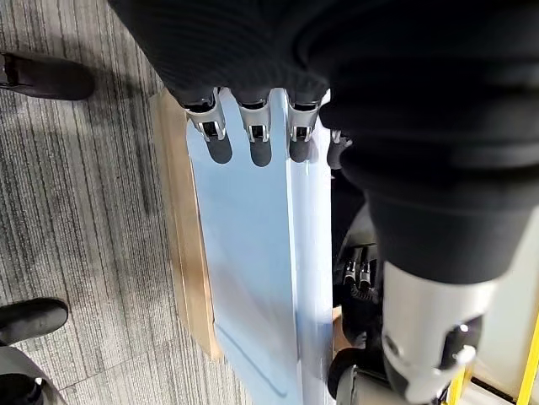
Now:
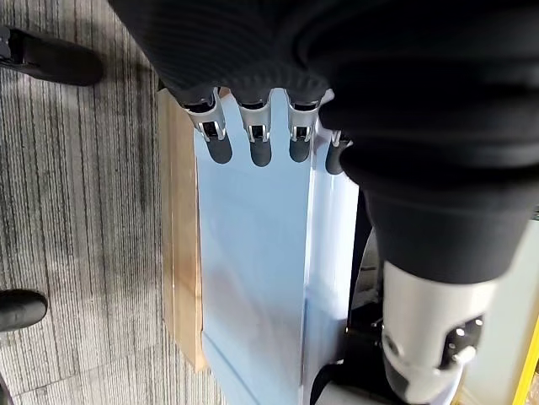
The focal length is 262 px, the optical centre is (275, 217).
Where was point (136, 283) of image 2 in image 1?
[149, 283]
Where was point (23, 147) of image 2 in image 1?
[28, 164]
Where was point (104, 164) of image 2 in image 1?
[105, 173]
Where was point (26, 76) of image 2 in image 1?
[22, 96]
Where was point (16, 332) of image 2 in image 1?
[42, 337]
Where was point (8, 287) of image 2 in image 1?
[30, 296]
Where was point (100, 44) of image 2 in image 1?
[89, 57]
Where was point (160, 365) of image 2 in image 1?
[179, 357]
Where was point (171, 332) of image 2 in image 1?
[185, 326]
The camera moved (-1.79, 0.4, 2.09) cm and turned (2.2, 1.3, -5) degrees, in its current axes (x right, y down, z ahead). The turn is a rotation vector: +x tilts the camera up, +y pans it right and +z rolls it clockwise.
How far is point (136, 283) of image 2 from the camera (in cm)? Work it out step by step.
Same point in image 1: (149, 283)
Lens distortion: small
With the camera's turn undone = (149, 283) rotated by (-2.2, -1.3, 5) degrees = (134, 283)
Parallax in x = 134 - 136 = -2 px, too small to triangulate
Estimated depth: about 65.8 cm
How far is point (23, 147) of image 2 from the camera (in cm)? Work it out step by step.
Same point in image 1: (28, 164)
Lens distortion: small
With the camera's turn undone = (28, 164) rotated by (-2.2, -1.3, 5) degrees = (24, 152)
Parallax in y = 152 - 147 = 5 px, too small to triangulate
Estimated depth: about 50.6 cm
